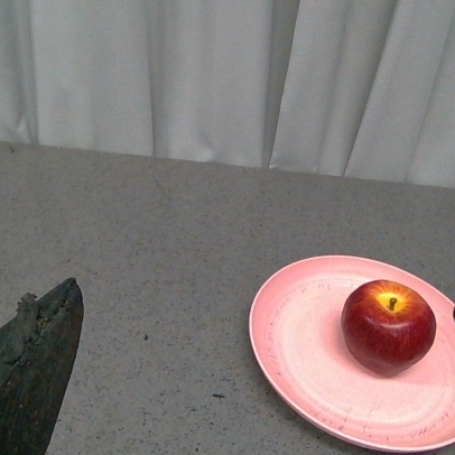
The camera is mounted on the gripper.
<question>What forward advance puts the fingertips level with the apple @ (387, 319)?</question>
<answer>~209 mm</answer>
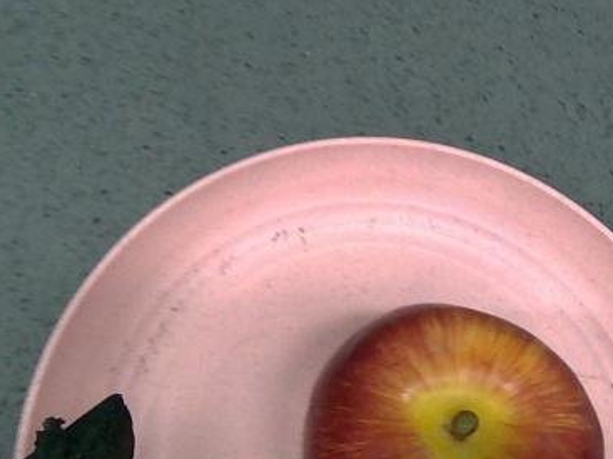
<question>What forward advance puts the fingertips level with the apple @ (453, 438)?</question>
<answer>~46 mm</answer>
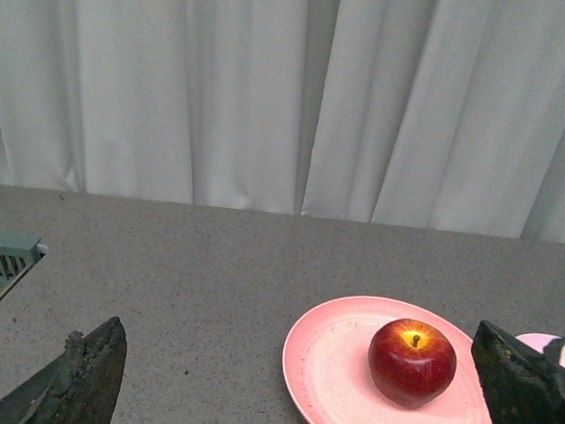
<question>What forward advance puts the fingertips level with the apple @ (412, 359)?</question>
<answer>~206 mm</answer>
